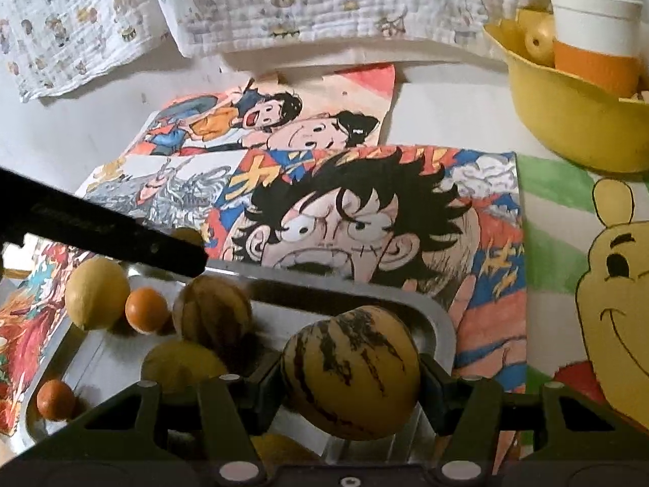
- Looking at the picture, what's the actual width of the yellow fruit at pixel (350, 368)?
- From the image, the width of the yellow fruit at pixel (350, 368) is estimated at 44 millimetres.
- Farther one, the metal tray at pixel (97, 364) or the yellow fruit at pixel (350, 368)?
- Checking the metal tray at pixel (97, 364) against the yellow fruit at pixel (350, 368), the farther from the camera turns out to be the metal tray.
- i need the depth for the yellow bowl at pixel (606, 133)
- The yellow bowl at pixel (606, 133) has a depth from the camera of 224 millimetres.
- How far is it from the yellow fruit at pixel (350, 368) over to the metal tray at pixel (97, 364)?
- In the real scene, the yellow fruit at pixel (350, 368) and the metal tray at pixel (97, 364) are separated by 245 millimetres, point to point.
